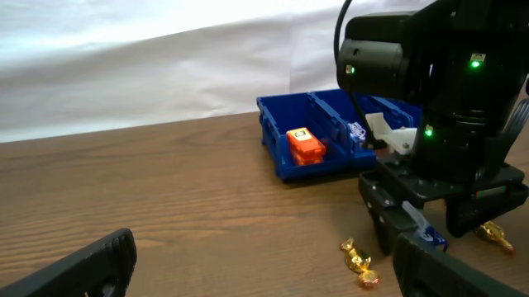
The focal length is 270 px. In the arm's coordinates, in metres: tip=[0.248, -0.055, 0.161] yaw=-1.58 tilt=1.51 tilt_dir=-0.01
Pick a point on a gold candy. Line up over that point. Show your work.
Gold candy: at (489, 231)
Where the gripper would land: below the picture
Gap right in the picture: about 0.239 m
Gap up in the picture: about 0.157 m
Picture right, in the arm's axes = (cos(yaw), sin(yaw)) = (cos(-1.58), sin(-1.58)) = (-0.009, -1.000)
Picture up, in the arm's axes = (-sin(yaw), cos(yaw)) = (1.000, -0.009)
Move = gap right * picture right + gap up * picture up = 0.239 * (-0.009, -1.000) + 0.157 * (1.000, -0.009) = (0.155, -0.240) m
Goal = tip + move = (0.248, -0.055) + (0.155, -0.240) = (0.403, -0.295) m
Distance to move = sqrt(0.155^2 + (-0.240)^2) = 0.286 m
Lined up before moving (within 0.02 m)? 0.286 >= 0.02, so no
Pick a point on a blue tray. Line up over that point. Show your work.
Blue tray: at (318, 110)
Where the gripper would land: below the picture
Gap right in the picture: about 0.073 m
Gap up in the picture: about 0.356 m
Picture right, in the arm's axes = (cos(yaw), sin(yaw)) = (cos(-1.58), sin(-1.58)) = (-0.009, -1.000)
Picture up, in the arm's axes = (-sin(yaw), cos(yaw)) = (1.000, -0.009)
Move = gap right * picture right + gap up * picture up = 0.073 * (-0.009, -1.000) + 0.356 * (1.000, -0.009) = (0.355, -0.076) m
Goal = tip + move = (0.248, -0.055) + (0.355, -0.076) = (0.603, -0.131) m
Distance to move = sqrt(0.355^2 + (-0.076)^2) = 0.363 m
Lined up before moving (within 0.02 m)? 0.363 >= 0.02, so no
